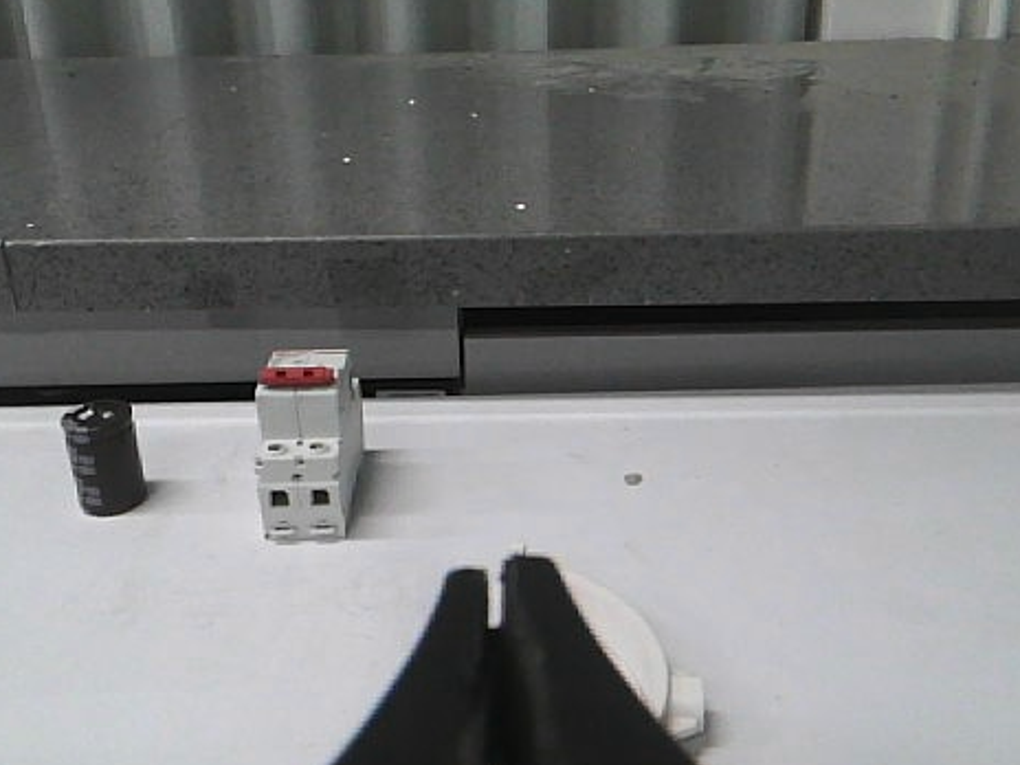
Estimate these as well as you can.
1. how far is it the tabletop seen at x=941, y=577 to the breaker seen at x=308, y=449
Answer in mm.
The direct distance between the tabletop and the breaker works out to 265 millimetres.
2. What size is the breaker along its longest edge? Answer in mm.
Lengthwise, the breaker comes in at around 83 millimetres.
